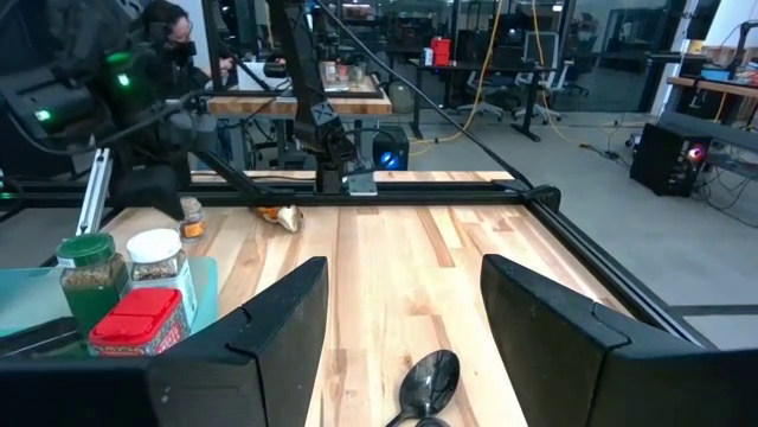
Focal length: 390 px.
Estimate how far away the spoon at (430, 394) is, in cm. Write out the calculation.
Physical size ≈ 4.2 cm
Opposite edges: (403, 381), (446, 402)
Size in pixels = √((446 - 403)² + (402 - 381)²) = 48 px
Depth = focal length · physical size / size in pixels = 390 · 4.2 / 48 = 34.1 cm
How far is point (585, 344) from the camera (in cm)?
6.3
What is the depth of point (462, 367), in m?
0.39
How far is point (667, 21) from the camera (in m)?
4.30
